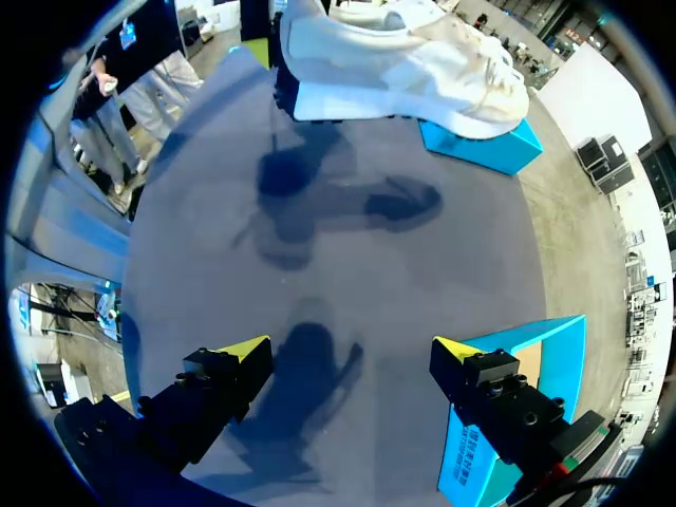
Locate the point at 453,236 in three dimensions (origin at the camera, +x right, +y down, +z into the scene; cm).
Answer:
(19.5, -4.6, 39.8)

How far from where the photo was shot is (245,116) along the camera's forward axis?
392 mm

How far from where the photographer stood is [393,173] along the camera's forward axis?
0.409 meters

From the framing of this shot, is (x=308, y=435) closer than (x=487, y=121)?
No

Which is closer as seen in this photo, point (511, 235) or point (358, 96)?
point (358, 96)

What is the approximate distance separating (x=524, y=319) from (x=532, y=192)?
1.325 ft

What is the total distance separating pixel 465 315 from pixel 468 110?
33.7 cm

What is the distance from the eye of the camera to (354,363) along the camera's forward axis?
1.031ft

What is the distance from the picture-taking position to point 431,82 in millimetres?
125

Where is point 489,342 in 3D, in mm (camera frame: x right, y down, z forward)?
(221, 134, 293)

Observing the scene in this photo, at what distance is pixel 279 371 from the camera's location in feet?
0.959

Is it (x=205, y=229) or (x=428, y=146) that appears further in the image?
(x=428, y=146)

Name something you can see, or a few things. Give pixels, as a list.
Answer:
- shoe (401, 63)

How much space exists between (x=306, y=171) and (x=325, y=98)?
0.819 ft

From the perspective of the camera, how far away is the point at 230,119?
1.260ft

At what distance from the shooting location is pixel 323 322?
32.2 centimetres

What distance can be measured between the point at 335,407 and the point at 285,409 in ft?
0.256

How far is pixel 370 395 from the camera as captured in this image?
0.305 meters
